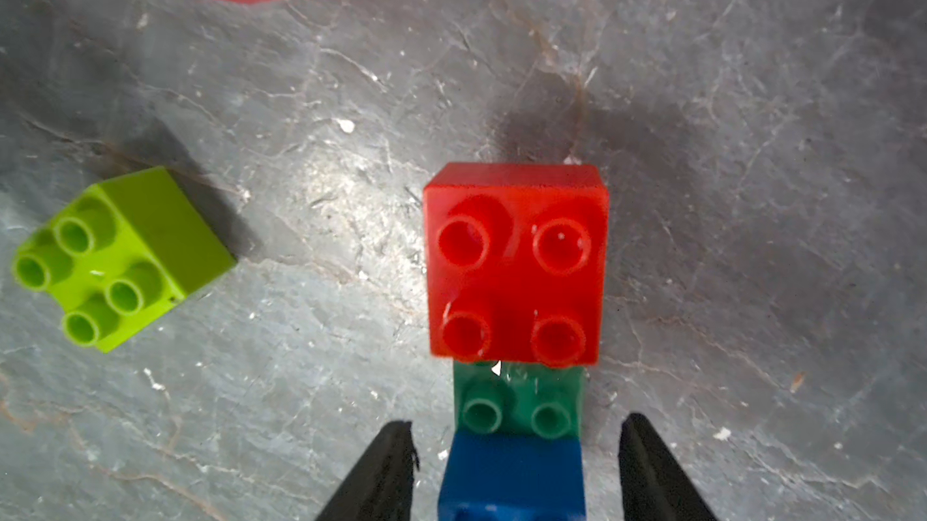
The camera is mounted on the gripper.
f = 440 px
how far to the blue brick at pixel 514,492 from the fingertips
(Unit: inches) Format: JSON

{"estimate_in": 0.2}

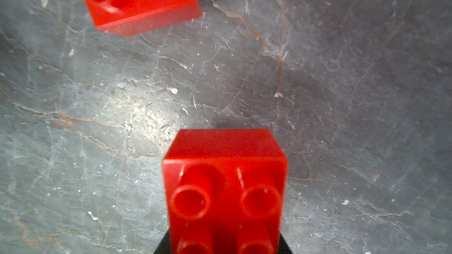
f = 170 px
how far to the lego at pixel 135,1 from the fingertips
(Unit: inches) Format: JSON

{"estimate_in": 3.9}

